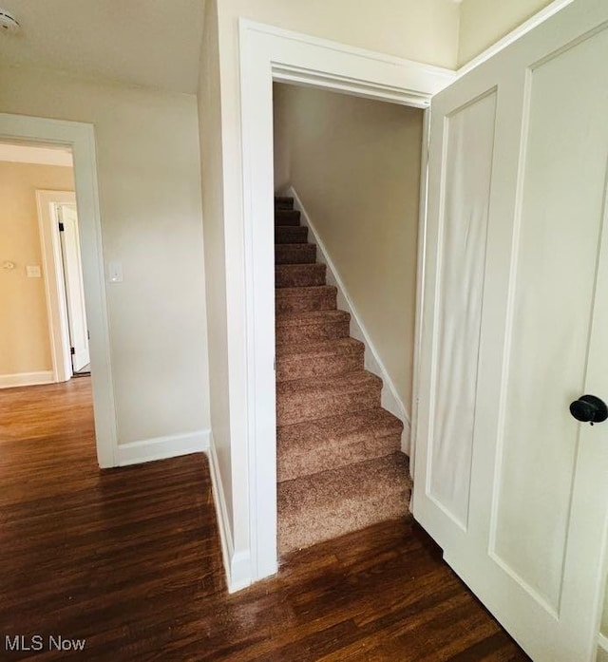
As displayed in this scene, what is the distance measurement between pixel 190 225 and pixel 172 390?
3.75 feet

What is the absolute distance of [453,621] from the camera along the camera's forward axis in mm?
1310

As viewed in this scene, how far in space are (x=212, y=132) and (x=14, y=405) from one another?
3417mm

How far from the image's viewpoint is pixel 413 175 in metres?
1.87

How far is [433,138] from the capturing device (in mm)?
1494

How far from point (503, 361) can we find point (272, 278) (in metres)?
0.88

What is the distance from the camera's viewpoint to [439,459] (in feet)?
5.18

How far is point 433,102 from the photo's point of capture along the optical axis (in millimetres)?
1472

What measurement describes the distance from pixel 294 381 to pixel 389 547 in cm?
106

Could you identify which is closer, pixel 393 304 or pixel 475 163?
pixel 475 163

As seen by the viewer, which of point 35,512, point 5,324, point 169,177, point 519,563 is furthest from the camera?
point 5,324

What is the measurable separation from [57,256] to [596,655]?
501cm

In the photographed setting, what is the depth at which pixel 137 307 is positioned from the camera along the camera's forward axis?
225cm

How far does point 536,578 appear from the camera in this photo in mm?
1144

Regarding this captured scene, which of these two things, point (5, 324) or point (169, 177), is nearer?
point (169, 177)

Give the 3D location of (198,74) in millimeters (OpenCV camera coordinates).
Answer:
(-607, -1469, 1965)

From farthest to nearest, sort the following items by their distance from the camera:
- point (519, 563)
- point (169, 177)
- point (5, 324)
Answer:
1. point (5, 324)
2. point (169, 177)
3. point (519, 563)

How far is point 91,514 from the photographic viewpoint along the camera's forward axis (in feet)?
6.11

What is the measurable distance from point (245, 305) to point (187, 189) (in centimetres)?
139

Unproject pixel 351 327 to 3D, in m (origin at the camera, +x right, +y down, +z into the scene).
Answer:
(0.36, -0.03, 2.63)

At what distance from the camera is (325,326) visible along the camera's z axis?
2584 mm

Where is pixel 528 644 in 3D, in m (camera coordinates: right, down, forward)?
(0.77, 1.07, 1.17)
